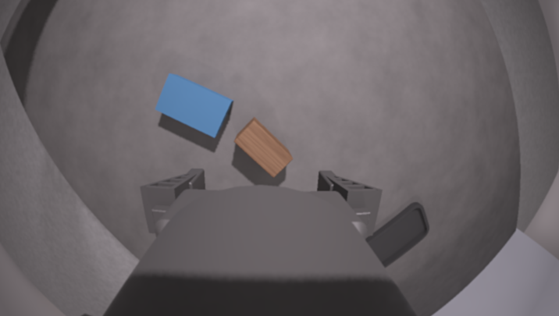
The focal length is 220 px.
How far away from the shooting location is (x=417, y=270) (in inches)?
17.13

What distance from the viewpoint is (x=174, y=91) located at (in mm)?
245

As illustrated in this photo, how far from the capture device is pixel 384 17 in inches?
10.45

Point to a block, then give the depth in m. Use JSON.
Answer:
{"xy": [263, 147], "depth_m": 0.261}

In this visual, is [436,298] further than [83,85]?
Yes

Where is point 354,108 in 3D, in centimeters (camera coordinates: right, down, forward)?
(10.7, -7.0, 30.3)

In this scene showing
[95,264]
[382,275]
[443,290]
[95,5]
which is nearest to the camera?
[382,275]

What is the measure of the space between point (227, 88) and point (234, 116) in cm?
3.9

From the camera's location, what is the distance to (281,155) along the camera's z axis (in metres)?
0.266

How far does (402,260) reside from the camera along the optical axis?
41.3cm

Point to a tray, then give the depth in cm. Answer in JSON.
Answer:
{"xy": [400, 234], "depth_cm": 38.2}

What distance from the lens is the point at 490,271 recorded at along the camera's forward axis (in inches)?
19.64

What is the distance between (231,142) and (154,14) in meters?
0.221

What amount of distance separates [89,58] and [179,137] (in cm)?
21.1

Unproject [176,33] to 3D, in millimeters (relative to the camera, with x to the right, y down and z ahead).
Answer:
(-139, -170, 247)

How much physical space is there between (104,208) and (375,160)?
1.564 ft

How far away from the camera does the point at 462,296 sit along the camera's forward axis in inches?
20.51

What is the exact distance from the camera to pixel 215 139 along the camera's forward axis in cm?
29.6

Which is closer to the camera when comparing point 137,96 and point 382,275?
point 382,275
